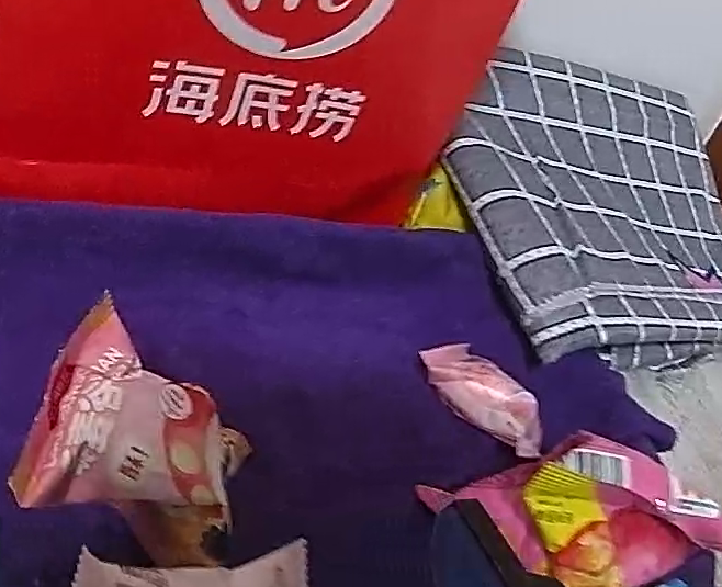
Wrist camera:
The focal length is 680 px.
In the actual world, pixel (588,78) is how far from pixel (646,418)? Round it. Reply in plain English.

The distance of pixel (588,78) from pixel (646,418) is about 11 in.

If I'm looking through this camera, how far away is pixel (328,448)? Round it. Reply in plain English.

The distance between the lens and pixel (328,448) is 11 in.

Estimate the real-world distance between pixel (328,448) and pixel (570,76). Round it. Reply in plain English.

The actual distance between pixel (328,448) and pixel (570,76) is close to 14 in.

How far off is pixel (286,116) from pixel (333,391)? Round it. Reply in plain English.

distance from pixel (333,391) to pixel (286,116) is roughly 5 in

When you look at this picture and think about how far things are from the camera, which would you say is nearer, pixel (619,4) or pixel (646,418)? Reply in plain English.

Of the two, pixel (619,4) and pixel (646,418), the one nearest the camera is pixel (646,418).

Does pixel (570,76) appear closer to the camera than pixel (286,116) in this picture? Return a boolean.

False

